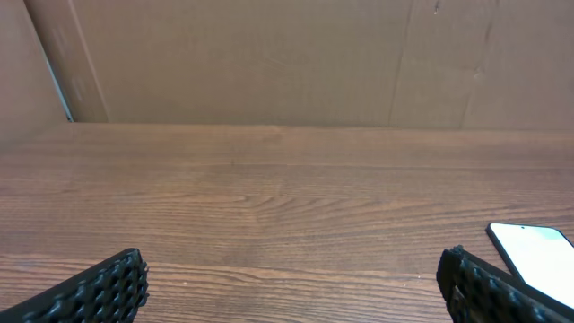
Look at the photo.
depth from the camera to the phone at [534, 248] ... 31 cm
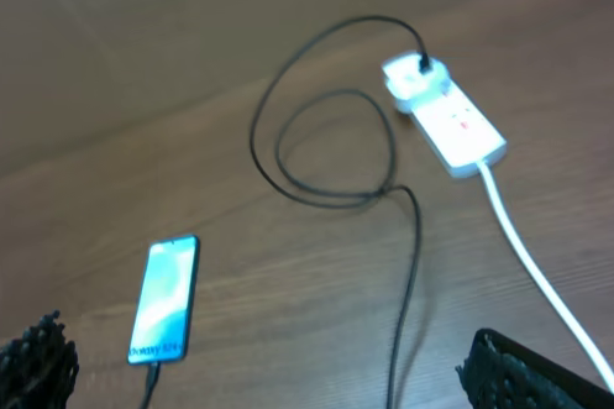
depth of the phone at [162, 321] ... 47 cm
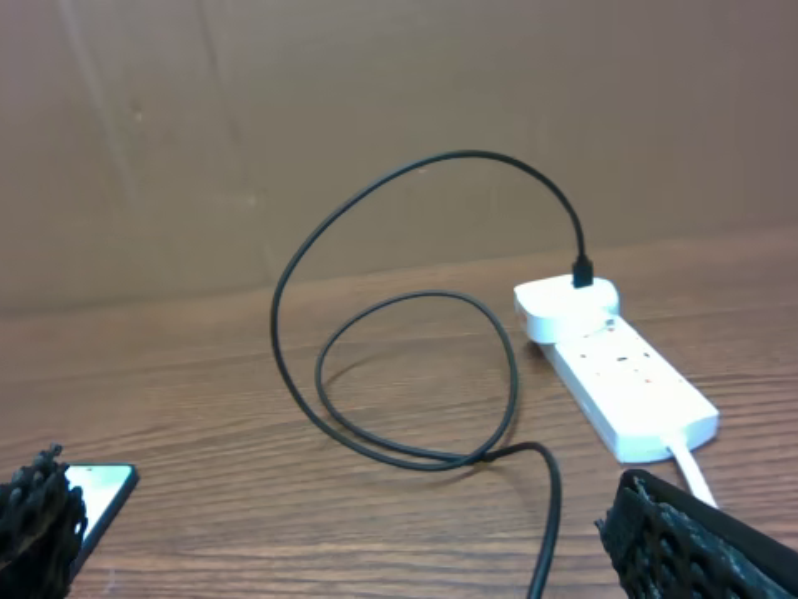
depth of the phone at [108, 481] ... 37 cm
